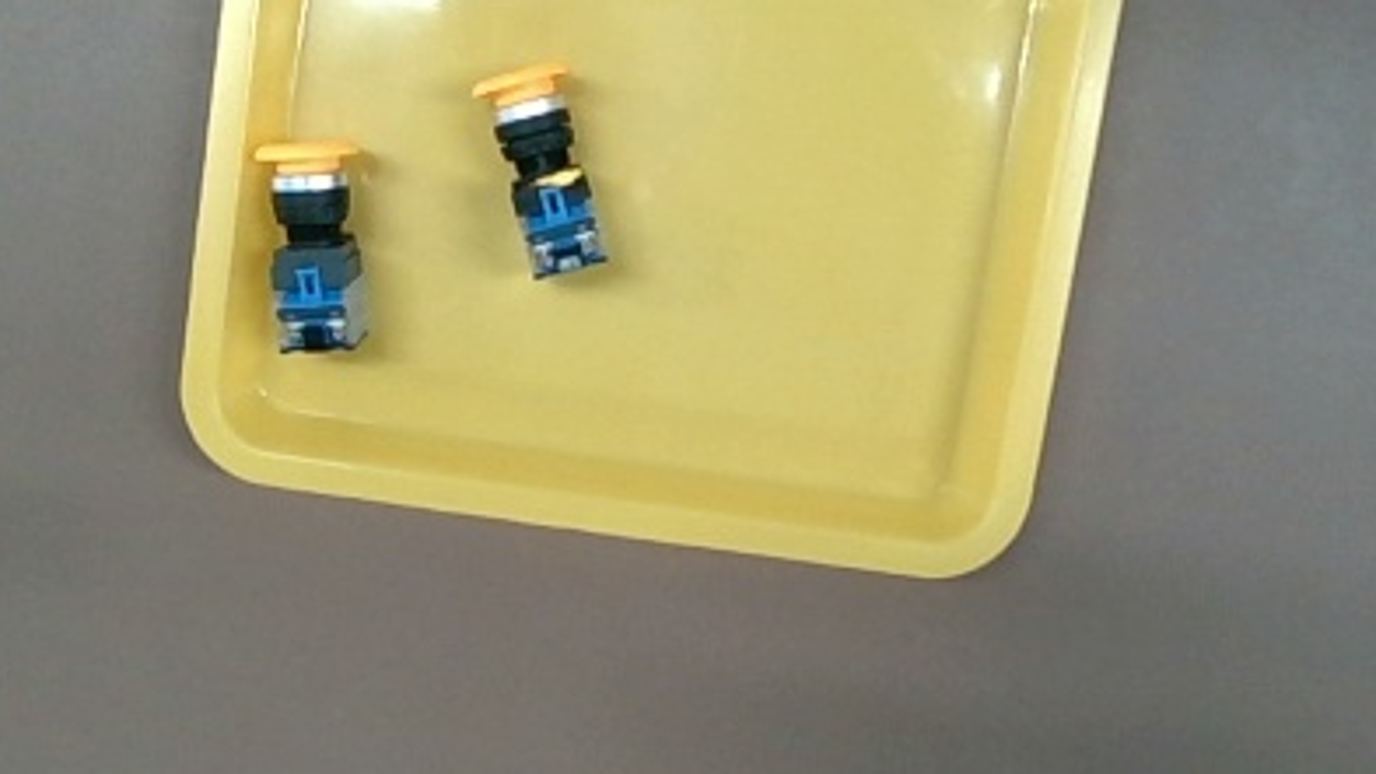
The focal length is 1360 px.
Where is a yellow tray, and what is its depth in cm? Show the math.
Location: (838, 64)
Edge pixels: (210, 122), (1073, 246)
Span in pixels = sqrt((1073 - 210)^2 + (246 - 122)^2) = 872 px
Physical span: about 33.5 cm
Distance from the camera = focal length * physical span / span in pixels = 1360 * 33.5 / 872 = 52.2 cm
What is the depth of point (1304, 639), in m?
0.56
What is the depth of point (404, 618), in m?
0.56
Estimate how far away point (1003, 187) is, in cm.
54.1
